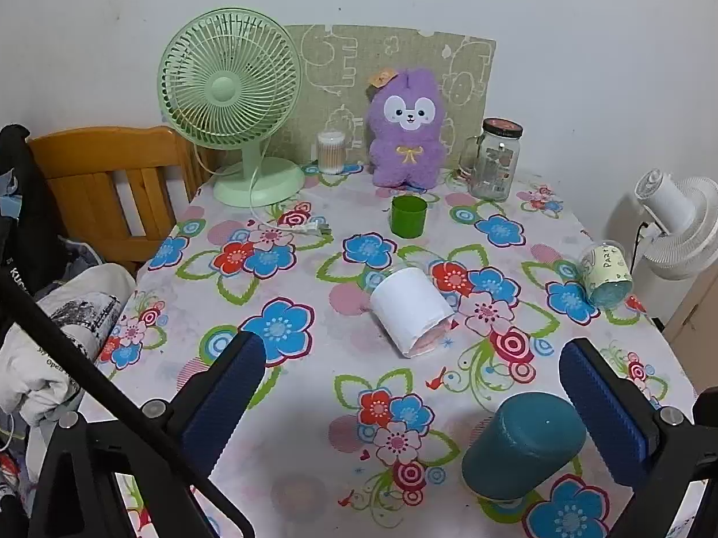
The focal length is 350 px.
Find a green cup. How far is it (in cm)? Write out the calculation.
Pixel: (408, 210)
Edge pixels: (405, 237), (411, 195)
Size in pixels = sqrt((411 - 405)^2 + (237 - 195)^2) = 42 px
Physical size ≈ 6.6 cm
Depth = focal length * physical size / size in pixels = 350 * 6.6 / 42 = 55.0 cm
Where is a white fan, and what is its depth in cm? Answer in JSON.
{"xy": [692, 212], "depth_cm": 65.4}
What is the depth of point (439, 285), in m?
0.438
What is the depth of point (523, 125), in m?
0.713
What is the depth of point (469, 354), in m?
0.356
